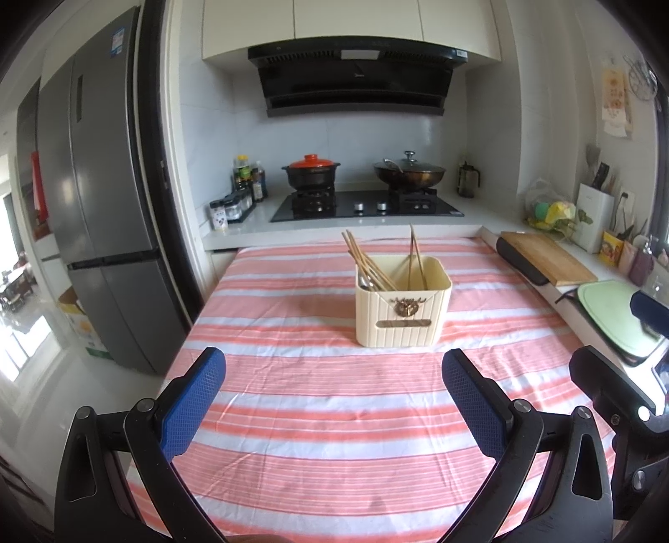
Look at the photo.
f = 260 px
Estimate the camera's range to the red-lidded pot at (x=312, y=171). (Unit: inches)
37.8 in
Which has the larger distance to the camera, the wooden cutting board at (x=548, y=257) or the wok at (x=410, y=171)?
The wok
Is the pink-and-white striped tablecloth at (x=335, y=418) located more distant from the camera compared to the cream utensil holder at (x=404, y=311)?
Nope
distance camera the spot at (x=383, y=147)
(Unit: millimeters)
1206 mm
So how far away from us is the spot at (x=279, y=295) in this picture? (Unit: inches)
23.7 in
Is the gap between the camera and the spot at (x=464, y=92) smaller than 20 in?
Nope
